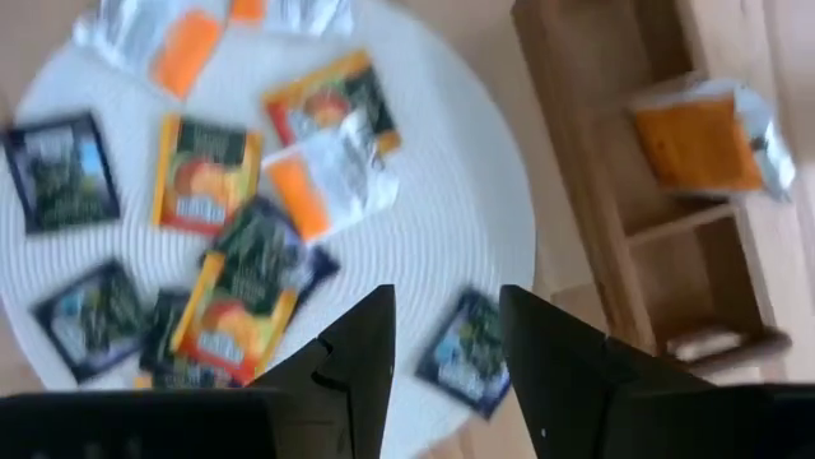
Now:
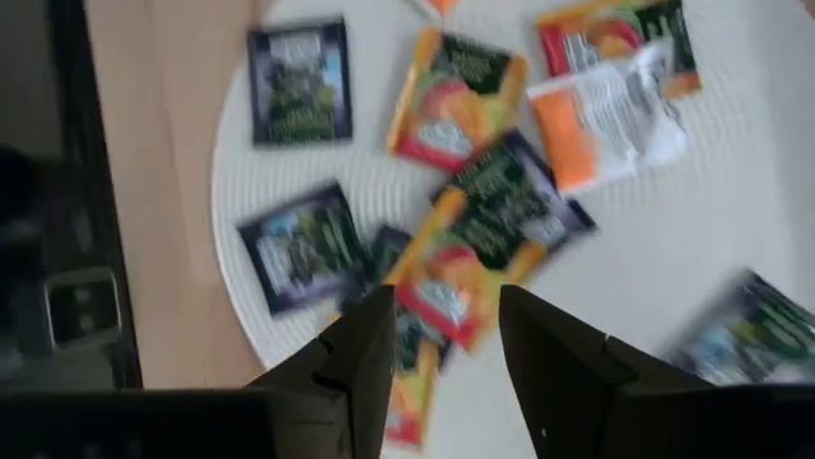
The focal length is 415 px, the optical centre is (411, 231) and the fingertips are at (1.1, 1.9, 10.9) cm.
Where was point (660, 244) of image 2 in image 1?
[392, 274]
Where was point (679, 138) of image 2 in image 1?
[391, 185]
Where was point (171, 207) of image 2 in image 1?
out of view
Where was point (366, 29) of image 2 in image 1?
[115, 119]
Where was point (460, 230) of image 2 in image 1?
[226, 286]
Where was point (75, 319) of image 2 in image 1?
out of view
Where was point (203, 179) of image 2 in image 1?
out of view
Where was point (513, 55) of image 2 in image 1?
[248, 130]
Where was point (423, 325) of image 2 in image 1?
[213, 371]
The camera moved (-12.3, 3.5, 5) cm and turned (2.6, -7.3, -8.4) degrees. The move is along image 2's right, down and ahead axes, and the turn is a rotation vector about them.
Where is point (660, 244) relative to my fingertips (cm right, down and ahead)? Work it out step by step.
Same point in image 1: (392, 274)
Lens distortion: small
With the camera's turn undone = (392, 274) rotated by (-2.6, 7.3, 8.4) degrees = (437, 294)
Disparity in x = 437 − 660 = -223 px
Pixels from centre = 437 − 411 = 26 px
Depth = (focal length × move right − pixels from centre × move ahead) / disparity = (415 × (-12.3) − 26 × 5) / (-223) = (-5104.5 − 130) / (-223) = -5234.5 / (-223) = 23.5 cm
Right of the camera = (x − centre x) × depth / focal length = (660 − 411) × 23.5 / 415 = 14.1 cm
Down from the camera = (y − centre y) × depth / focal length = (244 − 231) × 23.5 / 415 = 0.7 cm
From the fingertips = (right, down, depth) − fingertips = (14.1, 0.7, 23.5) − (1.1, 1.9, 10.9) = (13.0, -1.2, 12.6) cm
Would the fingertips close on that exact spot? no
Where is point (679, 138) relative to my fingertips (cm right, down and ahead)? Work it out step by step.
Same point in image 1: (391, 185)
Lens distortion: small
With the camera's turn undone = (391, 185) rotated by (-2.6, 7.3, 8.4) degrees = (449, 205)
Disparity in x = 449 − 679 = -230 px
Pixels from centre = 449 − 411 = 38 px
Depth = (focal length × move right − pixels from centre × move ahead) / disparity = (415 × (-12.3) − 38 × 5) / (-230) = (-5104.5 − 190) / (-230) = -5294.5 / (-230) = 23.0 cm
Right of the camera ≈ 15.0 cm
Down from the camera ≈ -5.2 cm
From the fingertips = (right, down, depth) − fingertips = (15.0, -5.2, 23.0) − (1.1, 1.9, 10.9) = (13.9, -7.1, 12.1) cm
Would the fingertips close on that exact spot? no
